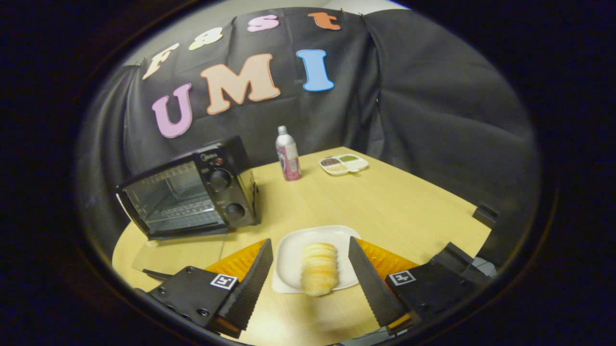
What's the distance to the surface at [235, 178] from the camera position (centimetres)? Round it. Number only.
25

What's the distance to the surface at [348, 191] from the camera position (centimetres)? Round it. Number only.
40

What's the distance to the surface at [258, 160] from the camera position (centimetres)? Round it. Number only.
74

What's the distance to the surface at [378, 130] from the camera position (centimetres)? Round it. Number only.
84

